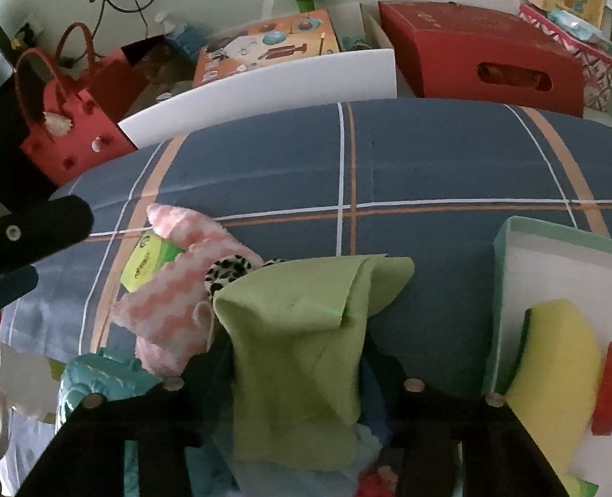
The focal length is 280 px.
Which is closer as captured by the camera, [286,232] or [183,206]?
[286,232]

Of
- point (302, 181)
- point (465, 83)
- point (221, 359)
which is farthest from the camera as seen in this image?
point (465, 83)

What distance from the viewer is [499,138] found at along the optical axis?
20.8cm

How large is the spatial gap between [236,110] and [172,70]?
12.05 inches

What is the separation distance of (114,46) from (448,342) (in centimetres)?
81.3

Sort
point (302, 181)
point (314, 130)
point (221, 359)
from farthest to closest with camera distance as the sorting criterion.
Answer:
point (314, 130) → point (302, 181) → point (221, 359)

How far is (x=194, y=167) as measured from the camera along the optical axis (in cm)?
27.1

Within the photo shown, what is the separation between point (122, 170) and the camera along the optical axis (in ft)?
1.045

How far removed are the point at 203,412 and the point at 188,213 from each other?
0.174 metres

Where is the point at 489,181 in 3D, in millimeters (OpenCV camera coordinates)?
(147, -54, 187)

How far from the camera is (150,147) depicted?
0.331m

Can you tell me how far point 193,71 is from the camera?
50.8 centimetres

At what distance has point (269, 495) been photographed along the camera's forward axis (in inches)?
3.37

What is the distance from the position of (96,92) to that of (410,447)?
509 mm

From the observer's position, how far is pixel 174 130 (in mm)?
355

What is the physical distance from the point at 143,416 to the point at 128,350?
15.9 centimetres

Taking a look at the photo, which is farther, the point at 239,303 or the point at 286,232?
the point at 286,232

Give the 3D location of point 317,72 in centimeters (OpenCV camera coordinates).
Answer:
(1.6, -20.6, 28.5)

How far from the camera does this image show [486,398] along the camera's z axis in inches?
2.55

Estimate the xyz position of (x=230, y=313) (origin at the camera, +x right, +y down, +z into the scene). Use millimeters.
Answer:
(-28, 24, 101)

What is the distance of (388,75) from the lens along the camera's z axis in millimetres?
281

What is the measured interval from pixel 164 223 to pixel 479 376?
0.256 meters
